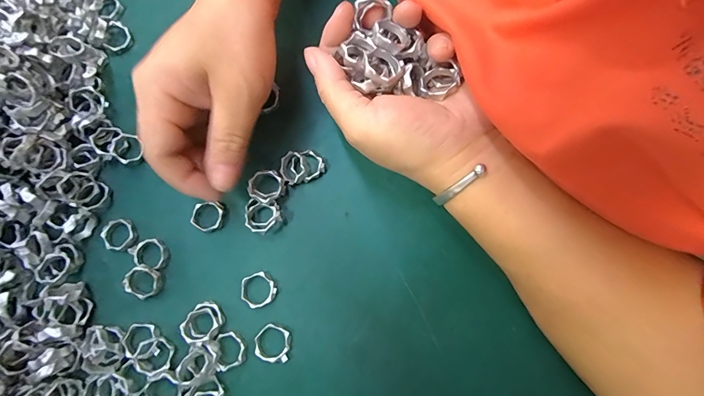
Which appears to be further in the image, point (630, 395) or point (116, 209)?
point (116, 209)

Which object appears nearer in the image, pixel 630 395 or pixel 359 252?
pixel 630 395

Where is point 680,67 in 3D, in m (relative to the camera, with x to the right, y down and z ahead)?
(0.097, -0.039, 0.104)

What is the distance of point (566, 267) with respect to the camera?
0.170m

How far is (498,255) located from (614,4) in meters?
0.120

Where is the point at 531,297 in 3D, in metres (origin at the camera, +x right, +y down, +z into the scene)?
(0.095, 0.052, 0.186)

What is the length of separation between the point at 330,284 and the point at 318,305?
1.5 centimetres

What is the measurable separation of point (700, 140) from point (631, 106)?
22 mm

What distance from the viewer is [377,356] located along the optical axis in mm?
219

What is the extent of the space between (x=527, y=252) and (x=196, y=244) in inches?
7.94

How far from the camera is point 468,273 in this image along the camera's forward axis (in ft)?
0.725

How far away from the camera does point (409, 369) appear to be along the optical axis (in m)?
0.218

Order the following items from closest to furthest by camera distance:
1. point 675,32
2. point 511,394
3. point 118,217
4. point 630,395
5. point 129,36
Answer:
point 675,32 < point 630,395 < point 511,394 < point 118,217 < point 129,36

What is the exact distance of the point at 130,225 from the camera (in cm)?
23.9

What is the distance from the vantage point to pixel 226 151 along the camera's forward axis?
0.195m

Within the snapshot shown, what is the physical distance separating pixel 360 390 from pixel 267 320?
0.071 metres

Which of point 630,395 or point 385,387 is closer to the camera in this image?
point 630,395

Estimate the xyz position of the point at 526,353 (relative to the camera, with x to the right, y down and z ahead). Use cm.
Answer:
(10.5, 9.4, 21.3)

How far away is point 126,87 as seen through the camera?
0.268 m

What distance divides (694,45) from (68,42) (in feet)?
1.105

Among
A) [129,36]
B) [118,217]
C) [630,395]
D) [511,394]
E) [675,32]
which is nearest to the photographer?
[675,32]

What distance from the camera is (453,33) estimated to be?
186mm

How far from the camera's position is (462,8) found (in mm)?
181
